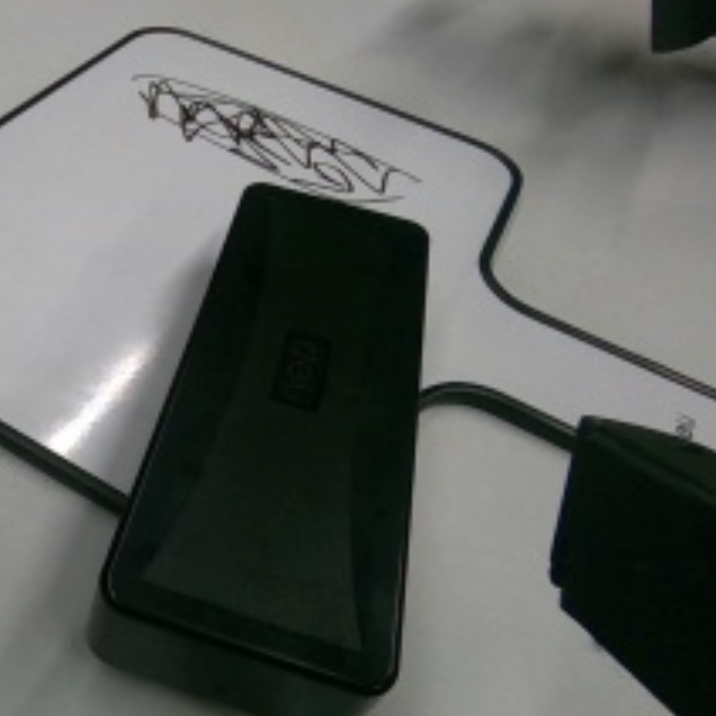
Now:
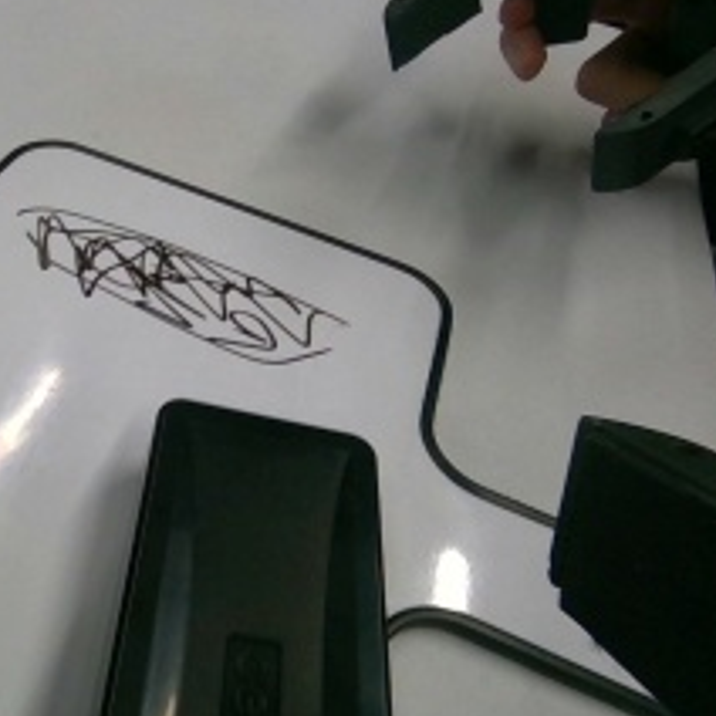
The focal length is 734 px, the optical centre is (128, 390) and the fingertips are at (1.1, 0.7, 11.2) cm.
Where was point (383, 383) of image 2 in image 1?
[448, 226]
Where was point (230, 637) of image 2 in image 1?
[288, 332]
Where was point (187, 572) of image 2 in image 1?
[254, 291]
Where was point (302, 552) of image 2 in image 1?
[355, 290]
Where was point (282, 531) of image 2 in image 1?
[339, 276]
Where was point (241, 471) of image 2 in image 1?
[308, 234]
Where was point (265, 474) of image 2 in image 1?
[329, 239]
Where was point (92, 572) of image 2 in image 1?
[172, 331]
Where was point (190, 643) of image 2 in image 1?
[254, 331]
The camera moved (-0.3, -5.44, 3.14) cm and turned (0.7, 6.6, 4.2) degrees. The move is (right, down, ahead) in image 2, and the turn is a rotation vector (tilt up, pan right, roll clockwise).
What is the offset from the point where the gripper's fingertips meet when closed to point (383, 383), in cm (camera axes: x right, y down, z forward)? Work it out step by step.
Match in image 1: (448, 226)
Lens distortion: small
Corrected for the turn = (448, 226) rotated by (-0.7, -6.6, -4.2) degrees = (339, 223)
Disparity in y = 223 - 383 = -160 px
Pixels from centre = 223 - 390 = -167 px
Depth = (focal length × move down - pixels from centre × move ahead) / disparity = (734 × (-5.44) - (-167) × 3.14) / (-160) = (-3992.96 - (-524.38)) / (-160) = -3468.58 / (-160) = 21.7 cm
Right of the camera = (x - centre x) × depth / focal length = (383 - 128) × 21.7 / 734 = 7.5 cm
Down from the camera = (y - centre y) × depth / focal length = (383 - 390) × 21.7 / 734 = -0.2 cm
From the fingertips = (right, down, depth) - fingertips = (7.5, -0.2, 21.7) - (1.1, 0.7, 11.2) = (6.4, -0.9, 10.5) cm
Would closing now pinch that exact spot? no
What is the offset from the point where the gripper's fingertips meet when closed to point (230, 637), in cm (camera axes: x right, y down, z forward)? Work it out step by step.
Match in image 1: (288, 332)
Lens distortion: small
Corrected for the turn = (288, 332) rotated by (-0.7, -6.6, -4.2) degrees = (197, 334)
Disparity in y = 334 - 637 = -303 px
Pixels from centre = 334 - 390 = -56 px
Depth = (focal length × move down - pixels from centre × move ahead) / disparity = (734 × (-5.44) - (-56) × 3.14) / (-303) = (-3992.96 - (-175.84)) / (-303) = -3817.12 / (-303) = 12.6 cm
Right of the camera = (x - centre x) × depth / focal length = (230 - 128) × 12.6 / 734 = 1.8 cm
Down from the camera = (y - centre y) × depth / focal length = (637 - 390) × 12.6 / 734 = 4.2 cm
From the fingertips = (right, down, depth) - fingertips = (1.8, 4.2, 12.6) - (1.1, 0.7, 11.2) = (0.7, 3.5, 1.4) cm
Would closing now pinch that exact spot? no
